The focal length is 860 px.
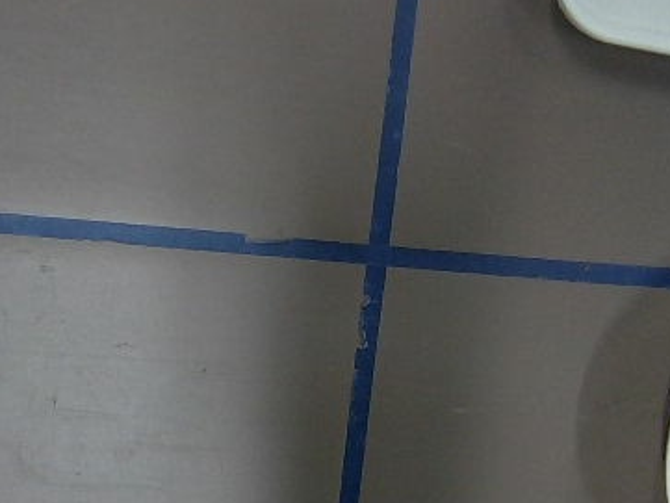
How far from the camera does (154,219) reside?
405 mm

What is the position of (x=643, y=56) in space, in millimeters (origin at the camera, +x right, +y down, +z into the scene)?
(141, -89, 423)

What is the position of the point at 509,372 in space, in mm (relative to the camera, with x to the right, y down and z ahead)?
(85, 60, 432)

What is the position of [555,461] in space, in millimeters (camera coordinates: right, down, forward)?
(110, 106, 440)

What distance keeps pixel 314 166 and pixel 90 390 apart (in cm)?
15.4

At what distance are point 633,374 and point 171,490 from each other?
0.236 metres

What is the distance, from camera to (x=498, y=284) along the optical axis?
42.7cm

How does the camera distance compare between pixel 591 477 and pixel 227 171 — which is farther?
pixel 591 477

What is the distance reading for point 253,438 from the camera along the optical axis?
42.2 centimetres

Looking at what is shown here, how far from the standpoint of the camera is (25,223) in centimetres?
39.8

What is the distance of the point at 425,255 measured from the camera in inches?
16.59

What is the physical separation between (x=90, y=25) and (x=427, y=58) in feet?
0.511

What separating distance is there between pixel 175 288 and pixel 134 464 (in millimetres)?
92

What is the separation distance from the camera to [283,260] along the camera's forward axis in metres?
0.414

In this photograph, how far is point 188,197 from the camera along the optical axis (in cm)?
40.6

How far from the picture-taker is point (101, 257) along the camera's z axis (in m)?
0.404

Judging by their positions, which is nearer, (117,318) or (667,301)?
(117,318)

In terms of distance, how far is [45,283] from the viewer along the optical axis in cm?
40.2

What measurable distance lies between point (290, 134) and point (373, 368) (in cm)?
12.0

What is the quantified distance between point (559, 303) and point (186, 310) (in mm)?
181
